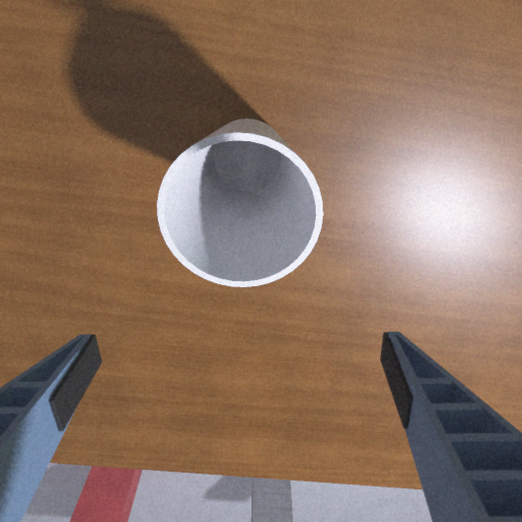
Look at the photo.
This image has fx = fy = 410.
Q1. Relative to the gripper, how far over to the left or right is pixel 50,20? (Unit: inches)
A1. Left by 4.6 in.

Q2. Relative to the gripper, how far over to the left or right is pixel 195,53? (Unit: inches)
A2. Left by 1.5 in.

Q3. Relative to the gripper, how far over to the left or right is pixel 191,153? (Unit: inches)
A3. Left by 0.9 in.

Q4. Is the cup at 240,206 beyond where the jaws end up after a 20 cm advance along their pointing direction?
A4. No.

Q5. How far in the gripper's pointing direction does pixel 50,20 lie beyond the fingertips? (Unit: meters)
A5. 0.169 m.

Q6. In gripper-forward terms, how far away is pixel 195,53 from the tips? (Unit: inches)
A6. 6.8 in.

